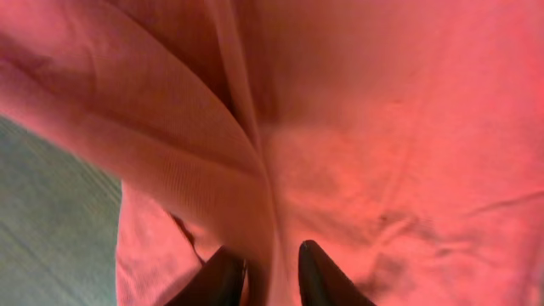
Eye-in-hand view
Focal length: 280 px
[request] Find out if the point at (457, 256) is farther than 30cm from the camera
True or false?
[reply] false
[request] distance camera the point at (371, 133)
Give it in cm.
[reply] It's 16.5cm away.
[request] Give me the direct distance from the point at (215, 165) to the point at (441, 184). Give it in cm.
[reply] Just about 14.2cm.
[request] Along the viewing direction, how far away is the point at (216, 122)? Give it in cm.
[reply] The point at (216, 122) sits about 13.9cm away.
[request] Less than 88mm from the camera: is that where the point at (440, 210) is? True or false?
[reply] false
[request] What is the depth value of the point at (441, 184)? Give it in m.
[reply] It's roughly 0.175m from the lens.
